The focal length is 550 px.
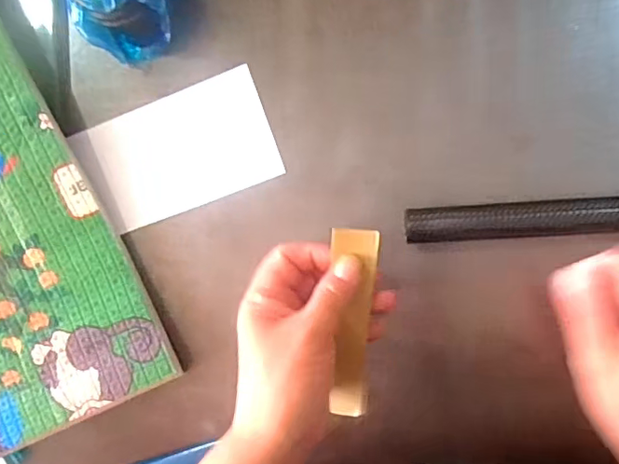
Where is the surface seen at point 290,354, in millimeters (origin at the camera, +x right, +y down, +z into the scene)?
(-10, 68, 299)

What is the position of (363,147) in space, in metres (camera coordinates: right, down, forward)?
(0.039, -0.059, 0.389)

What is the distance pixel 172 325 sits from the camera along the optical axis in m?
0.416

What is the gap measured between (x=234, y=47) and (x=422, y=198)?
0.170m

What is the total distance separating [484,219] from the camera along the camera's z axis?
1.194 feet

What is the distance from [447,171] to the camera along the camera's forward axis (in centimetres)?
37.9

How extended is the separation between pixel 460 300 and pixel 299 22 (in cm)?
22.4

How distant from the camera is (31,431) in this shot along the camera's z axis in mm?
420

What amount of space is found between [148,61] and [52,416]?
0.274m

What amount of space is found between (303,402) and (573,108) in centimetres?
26.4

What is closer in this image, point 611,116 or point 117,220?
point 611,116

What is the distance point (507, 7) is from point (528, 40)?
2.5 centimetres

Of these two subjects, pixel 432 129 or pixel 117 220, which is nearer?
pixel 432 129

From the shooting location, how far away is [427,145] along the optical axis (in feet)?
1.248

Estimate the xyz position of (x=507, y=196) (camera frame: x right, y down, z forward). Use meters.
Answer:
(0.139, -0.024, 0.377)

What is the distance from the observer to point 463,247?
37.7 centimetres

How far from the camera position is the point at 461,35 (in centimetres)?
37.2

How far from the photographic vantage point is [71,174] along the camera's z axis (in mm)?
409

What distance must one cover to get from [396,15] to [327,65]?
5.7 cm

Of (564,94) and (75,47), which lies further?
(75,47)

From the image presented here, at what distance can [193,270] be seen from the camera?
1.346 ft
